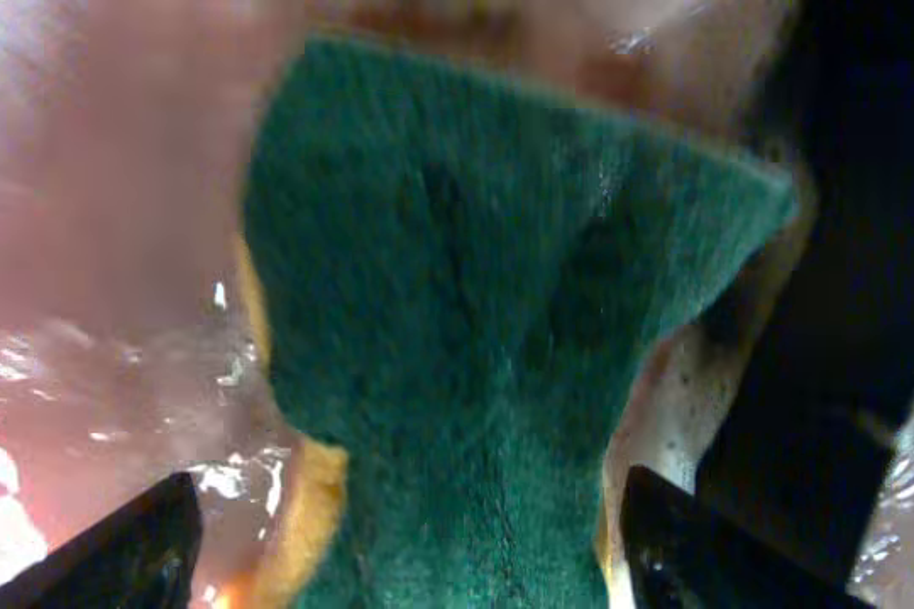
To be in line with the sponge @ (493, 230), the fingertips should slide 1.2 centimeters right.
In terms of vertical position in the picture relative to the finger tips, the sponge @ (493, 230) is further up.
